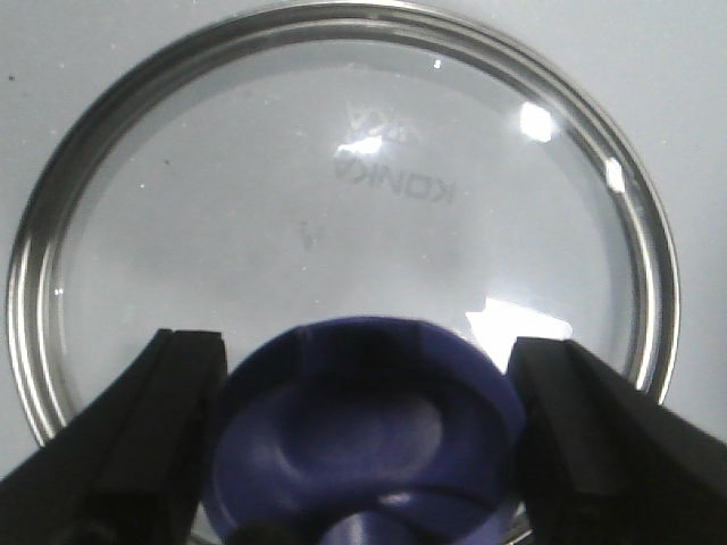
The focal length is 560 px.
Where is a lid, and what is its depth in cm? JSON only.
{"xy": [309, 161], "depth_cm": 14.7}
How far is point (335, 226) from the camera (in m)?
0.152
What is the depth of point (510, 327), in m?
0.162
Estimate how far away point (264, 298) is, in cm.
15.6
